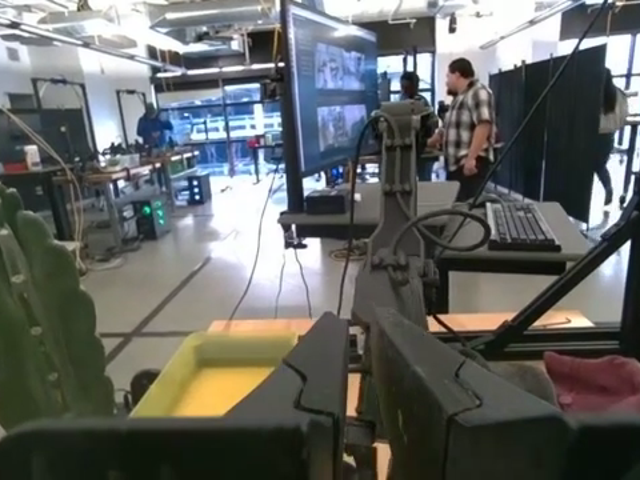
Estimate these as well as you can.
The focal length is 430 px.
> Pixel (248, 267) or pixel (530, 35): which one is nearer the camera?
Pixel (248, 267) is nearer.
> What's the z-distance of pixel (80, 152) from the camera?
I'd estimate 4.54 metres.
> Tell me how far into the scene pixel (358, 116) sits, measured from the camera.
1.44 metres or so.
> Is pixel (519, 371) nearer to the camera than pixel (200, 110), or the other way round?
Should be pixel (519, 371).
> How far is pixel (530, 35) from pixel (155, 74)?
It comes to 4.67 metres.
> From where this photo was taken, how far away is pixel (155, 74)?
About 5.60 metres from the camera.
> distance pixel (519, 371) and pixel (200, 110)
Roughly 5.55 metres.
